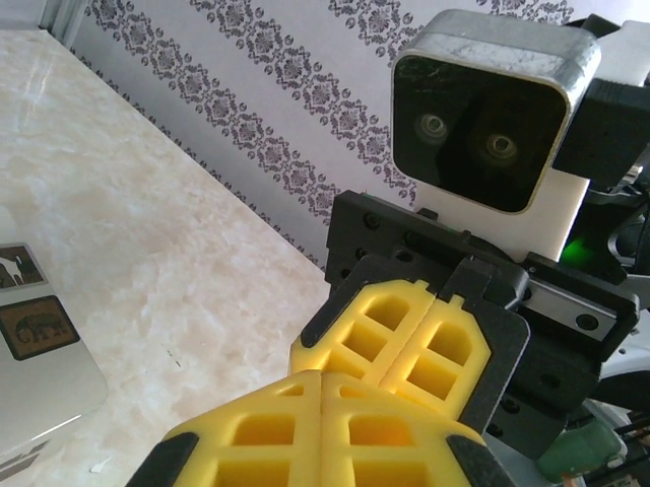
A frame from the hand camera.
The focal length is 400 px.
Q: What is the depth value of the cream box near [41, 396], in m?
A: It's about 0.232 m away.
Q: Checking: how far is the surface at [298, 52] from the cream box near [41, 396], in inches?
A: Looks like 22.2 in.
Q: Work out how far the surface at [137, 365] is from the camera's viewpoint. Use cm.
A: About 37.2 cm.
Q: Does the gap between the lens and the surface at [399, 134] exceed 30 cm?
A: no
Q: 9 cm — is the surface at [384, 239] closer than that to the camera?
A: no
